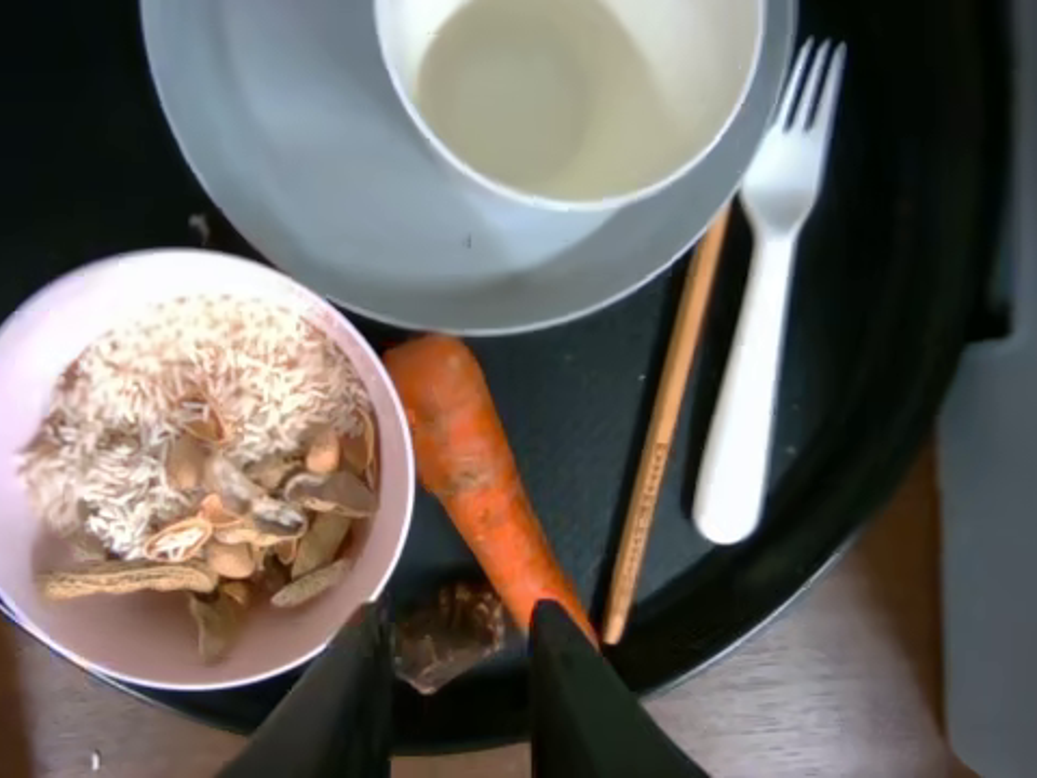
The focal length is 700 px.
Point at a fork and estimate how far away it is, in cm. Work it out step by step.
Pixel: (757, 325)
Endpoints: (717, 544), (807, 44)
Span in pixels = sqrt((807 - 717)**2 + (544 - 44)**2) = 508 px
Actual span ~ 16.5 cm
Distance = focal length * actual span / span in pixels = 700 * 16.5 / 508 = 22.7 cm
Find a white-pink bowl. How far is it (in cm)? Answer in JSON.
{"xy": [184, 467], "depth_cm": 20.2}
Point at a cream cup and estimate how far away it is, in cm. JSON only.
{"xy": [562, 98], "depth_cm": 22.2}
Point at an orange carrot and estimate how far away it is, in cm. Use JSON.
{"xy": [487, 480], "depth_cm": 21.3}
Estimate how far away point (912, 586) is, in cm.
25.7
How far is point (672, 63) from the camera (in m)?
0.218
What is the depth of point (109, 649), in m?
0.195
